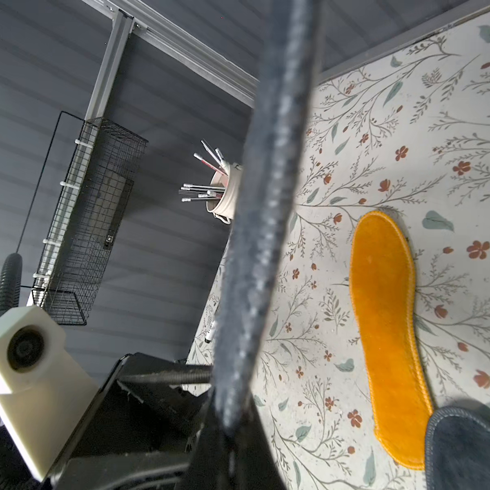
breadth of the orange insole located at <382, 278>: 5.2cm
